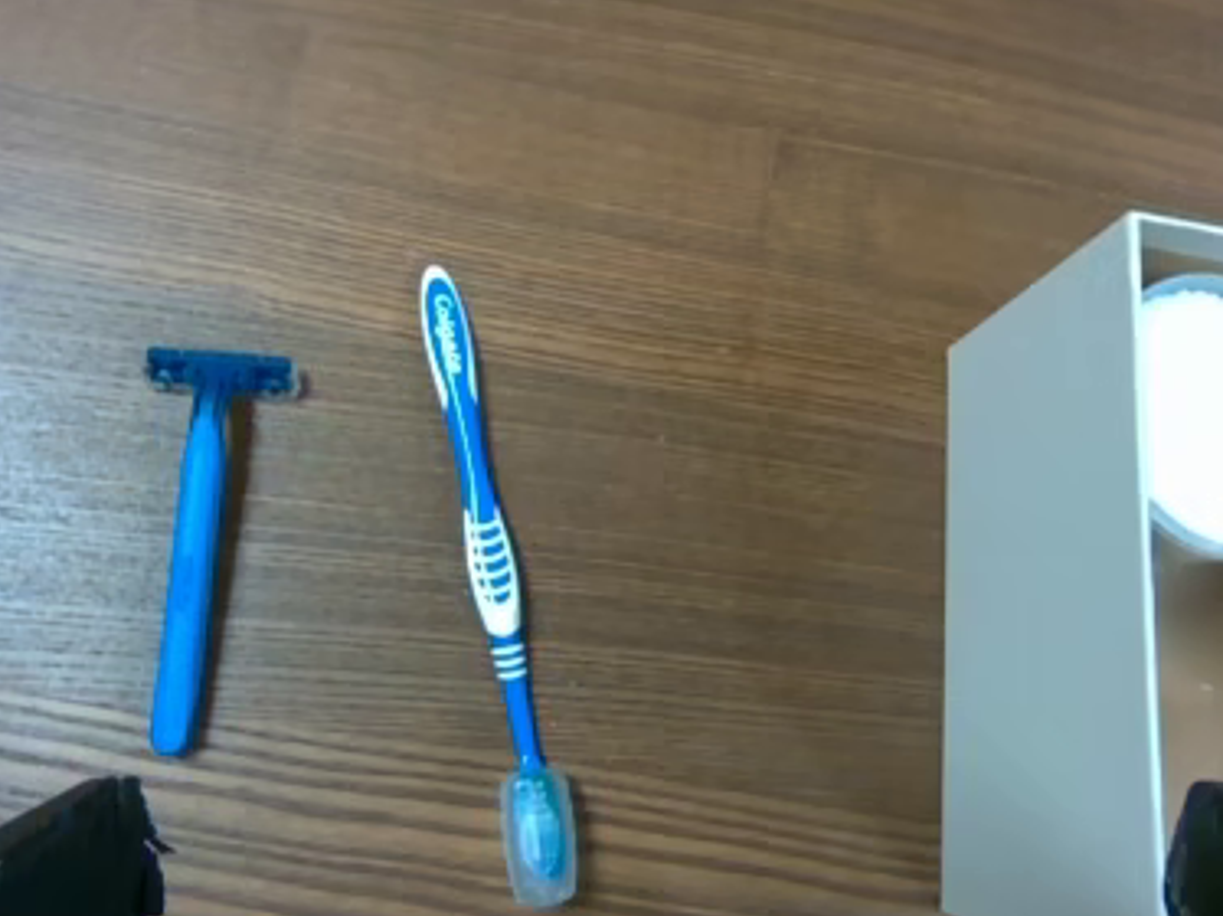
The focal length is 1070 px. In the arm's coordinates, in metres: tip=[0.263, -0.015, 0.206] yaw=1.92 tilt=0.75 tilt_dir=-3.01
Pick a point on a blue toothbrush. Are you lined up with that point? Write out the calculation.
Blue toothbrush: at (537, 786)
Spot straight below the gripper: (512, 781)
Offset right in the picture ≈ 0.007 m
Offset up in the picture ≈ -0.001 m
Picture right, in the arm's axes = (cos(yaw), sin(yaw)) = (cos(1.92), sin(1.92)) = (-0.342, 0.940)
Picture up, in the arm's axes = (-sin(yaw), cos(yaw)) = (-0.940, -0.342)
Move = offset right × picture right + offset up × picture up = 0.007 × (-0.342, 0.940) + (-0.001) × (-0.940, -0.342) = (-0.001, 0.007) m
Target = tip + move = (0.263, -0.015) + (-0.001, 0.007) = (0.262, -0.008) m
Distance to move = √((-0.001)² + 0.007²) = 0.007 m
Lined up (within 0.02 m)? 0.007 < 0.02, so yes
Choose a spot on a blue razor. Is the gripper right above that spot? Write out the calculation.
Blue razor: at (223, 374)
Spot straight below the gripper: (512, 781)
Offset right in the picture ≈ -0.086 m
Offset up in the picture ≈ 0.110 m
Picture right, in the arm's axes = (cos(yaw), sin(yaw)) = (cos(1.92), sin(1.92)) = (-0.342, 0.940)
Picture up, in the arm's axes = (-sin(yaw), cos(yaw)) = (-0.940, -0.342)
Move = offset right × picture right + offset up × picture up = -0.086 × (-0.342, 0.940) + 0.110 × (-0.940, -0.342) = (-0.074, -0.118) m
Target = tip + move = (0.263, -0.015) + (-0.074, -0.118) = (0.189, -0.133) m
Distance to move = √((-0.074)² + (-0.118)²) = 0.139 m
Lined up (within 0.02 m)? 0.139 ≥ 0.02, so no
